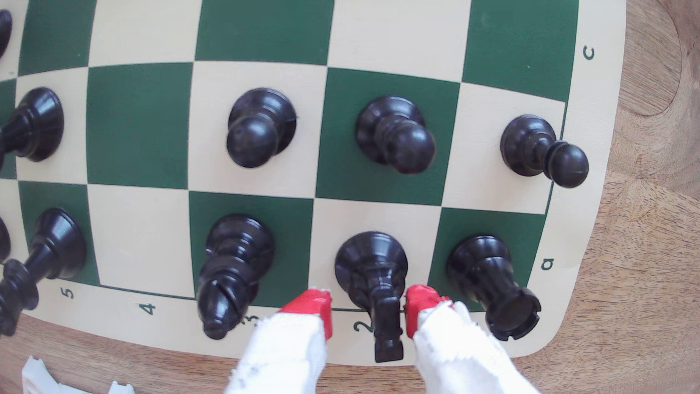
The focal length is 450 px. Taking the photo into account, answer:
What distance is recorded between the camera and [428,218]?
134 millimetres

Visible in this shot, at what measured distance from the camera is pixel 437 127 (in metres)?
0.124

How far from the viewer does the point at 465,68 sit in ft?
0.391

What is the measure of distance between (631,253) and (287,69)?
14.7cm

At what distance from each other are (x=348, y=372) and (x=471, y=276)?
6.0 centimetres

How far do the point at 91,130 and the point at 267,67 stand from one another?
0.192 feet

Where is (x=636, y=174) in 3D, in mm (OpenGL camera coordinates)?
(102, 12, -141)

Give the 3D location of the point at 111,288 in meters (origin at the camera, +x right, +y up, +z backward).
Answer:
(-0.088, -0.028, -0.128)

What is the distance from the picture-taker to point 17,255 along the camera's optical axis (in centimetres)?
11.8

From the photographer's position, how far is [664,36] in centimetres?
12.3

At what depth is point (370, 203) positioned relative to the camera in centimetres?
13.0

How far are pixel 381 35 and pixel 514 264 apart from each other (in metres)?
0.085

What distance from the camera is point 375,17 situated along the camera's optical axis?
111 millimetres

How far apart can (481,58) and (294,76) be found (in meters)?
0.052

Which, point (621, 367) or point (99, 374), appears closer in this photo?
point (99, 374)

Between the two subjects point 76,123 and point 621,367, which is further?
point 621,367

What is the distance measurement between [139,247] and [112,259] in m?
0.012

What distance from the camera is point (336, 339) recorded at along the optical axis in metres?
0.144

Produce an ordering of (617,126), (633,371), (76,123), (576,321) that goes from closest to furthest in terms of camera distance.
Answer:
1. (76,123)
2. (617,126)
3. (576,321)
4. (633,371)

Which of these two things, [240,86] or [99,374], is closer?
[240,86]

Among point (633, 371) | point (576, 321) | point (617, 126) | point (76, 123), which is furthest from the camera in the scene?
point (633, 371)

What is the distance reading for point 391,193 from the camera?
5.09 inches

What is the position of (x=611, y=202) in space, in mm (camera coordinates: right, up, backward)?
(90, 1, -144)
